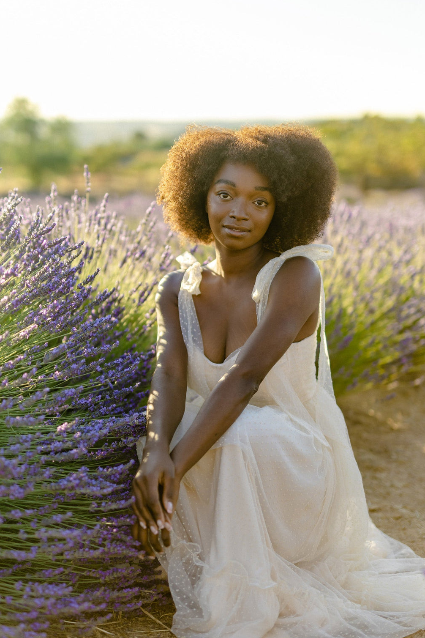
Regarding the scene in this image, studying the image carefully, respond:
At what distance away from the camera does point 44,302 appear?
2047 mm

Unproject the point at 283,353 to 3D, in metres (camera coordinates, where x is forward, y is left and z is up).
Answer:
(1.87, -0.21, -0.10)

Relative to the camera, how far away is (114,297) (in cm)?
227

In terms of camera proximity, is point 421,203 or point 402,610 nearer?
point 402,610

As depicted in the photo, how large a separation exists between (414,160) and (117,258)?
19.5 metres

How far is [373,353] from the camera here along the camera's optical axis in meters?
3.71

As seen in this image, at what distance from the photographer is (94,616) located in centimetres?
177

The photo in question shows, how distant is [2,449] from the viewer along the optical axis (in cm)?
137

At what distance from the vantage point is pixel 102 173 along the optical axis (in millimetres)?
31458

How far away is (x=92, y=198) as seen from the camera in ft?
49.2

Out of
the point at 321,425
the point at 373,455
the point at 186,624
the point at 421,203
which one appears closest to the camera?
the point at 186,624

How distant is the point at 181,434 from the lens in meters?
1.89

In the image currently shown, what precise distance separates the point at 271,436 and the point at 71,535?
632mm

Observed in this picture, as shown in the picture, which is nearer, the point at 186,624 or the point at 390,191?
the point at 186,624

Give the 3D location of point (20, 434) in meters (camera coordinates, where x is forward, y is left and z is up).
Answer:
(1.64, 0.50, -0.30)

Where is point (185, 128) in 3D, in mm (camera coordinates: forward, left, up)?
(2385, 103, 720)

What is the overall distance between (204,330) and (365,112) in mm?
22656

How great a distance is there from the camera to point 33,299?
180 cm

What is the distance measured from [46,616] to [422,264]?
358 cm

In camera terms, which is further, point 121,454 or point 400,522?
point 400,522

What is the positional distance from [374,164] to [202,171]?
19993 mm

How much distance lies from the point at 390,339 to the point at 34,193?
35.6 feet

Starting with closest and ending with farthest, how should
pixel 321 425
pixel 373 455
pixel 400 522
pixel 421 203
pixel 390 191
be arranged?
pixel 321 425 < pixel 400 522 < pixel 373 455 < pixel 421 203 < pixel 390 191
